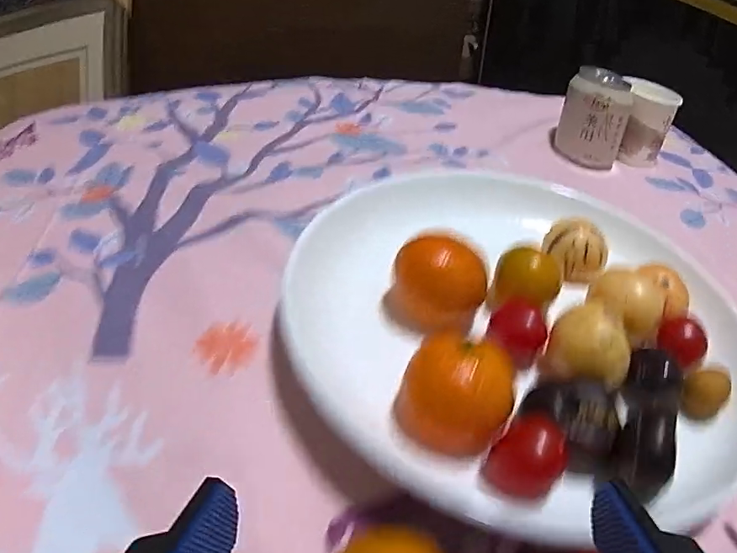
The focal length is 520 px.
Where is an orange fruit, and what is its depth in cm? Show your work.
Pixel: (455, 397)
Edge pixels: (438, 451), (475, 342)
Size in pixels = √((475 - 438)² + (451 - 342)²) = 115 px
Physical size ≈ 4.5 cm
Depth = focal length × physical size / size in pixels = 520 × 4.5 / 115 = 20.3 cm
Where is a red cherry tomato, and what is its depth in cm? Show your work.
Pixel: (516, 325)
Edge pixels: (498, 308), (541, 350)
Size in pixels = √((541 - 498)² + (350 - 308)²) = 60 px
Physical size ≈ 2.8 cm
Depth = focal length × physical size / size in pixels = 520 × 2.8 / 60 = 24.3 cm
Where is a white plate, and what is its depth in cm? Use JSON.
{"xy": [347, 352], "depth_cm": 23.9}
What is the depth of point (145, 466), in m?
0.192
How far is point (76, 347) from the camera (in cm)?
22.8
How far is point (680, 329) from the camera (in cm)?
25.0
